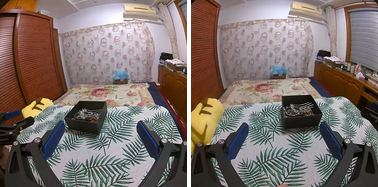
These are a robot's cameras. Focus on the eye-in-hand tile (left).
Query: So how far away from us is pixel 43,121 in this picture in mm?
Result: 393 millimeters
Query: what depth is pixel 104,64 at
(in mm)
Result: 2070 millimeters
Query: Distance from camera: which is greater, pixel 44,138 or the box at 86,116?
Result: the box at 86,116
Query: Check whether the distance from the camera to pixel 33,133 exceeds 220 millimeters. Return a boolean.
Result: true
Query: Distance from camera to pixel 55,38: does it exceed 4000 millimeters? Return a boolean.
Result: false
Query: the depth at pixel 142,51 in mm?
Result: 1662 millimeters
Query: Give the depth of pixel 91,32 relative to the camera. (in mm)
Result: 1797 millimeters
